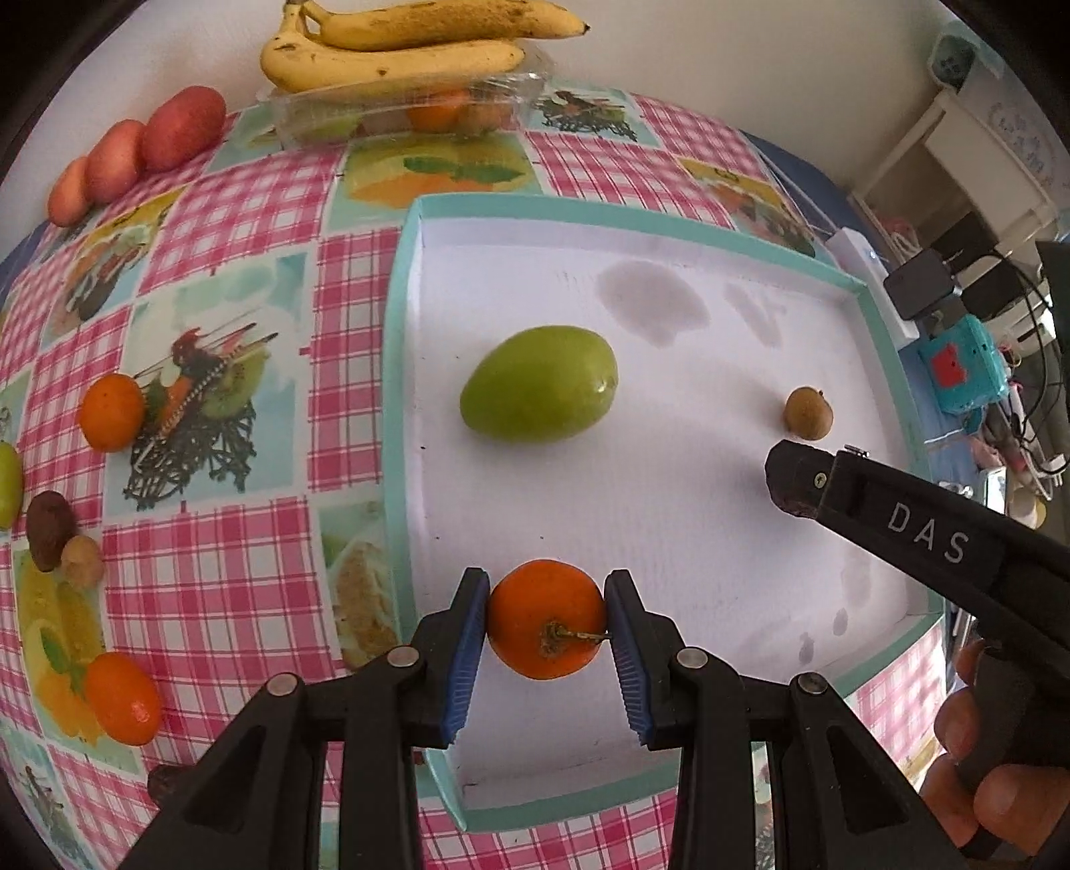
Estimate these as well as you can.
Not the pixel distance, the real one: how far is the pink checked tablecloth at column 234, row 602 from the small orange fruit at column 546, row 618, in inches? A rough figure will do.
5
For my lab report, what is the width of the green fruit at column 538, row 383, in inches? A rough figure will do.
2
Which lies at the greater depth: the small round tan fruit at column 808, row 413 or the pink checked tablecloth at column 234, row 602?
small round tan fruit
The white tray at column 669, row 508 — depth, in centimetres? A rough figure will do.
15
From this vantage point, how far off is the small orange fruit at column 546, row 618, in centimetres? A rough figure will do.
10
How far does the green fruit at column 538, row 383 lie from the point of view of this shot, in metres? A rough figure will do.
0.12
